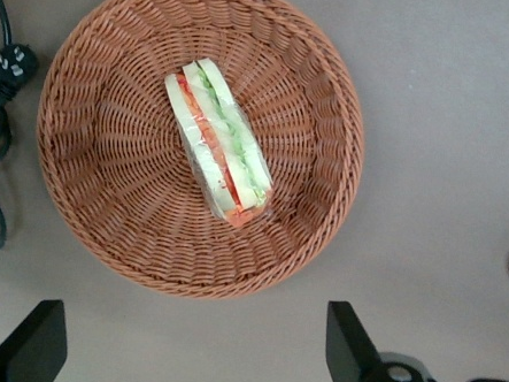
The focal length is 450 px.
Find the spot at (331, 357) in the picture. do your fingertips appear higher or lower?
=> Higher
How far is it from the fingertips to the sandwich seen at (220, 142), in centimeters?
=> 20.2 centimeters
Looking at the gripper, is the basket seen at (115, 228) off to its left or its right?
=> Left
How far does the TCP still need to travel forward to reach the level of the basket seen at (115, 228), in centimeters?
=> 28.0 centimeters
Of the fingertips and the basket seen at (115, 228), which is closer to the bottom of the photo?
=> The fingertips
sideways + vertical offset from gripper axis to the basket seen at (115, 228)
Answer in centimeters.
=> Left: 10.5 centimeters, then down: 5.8 centimeters
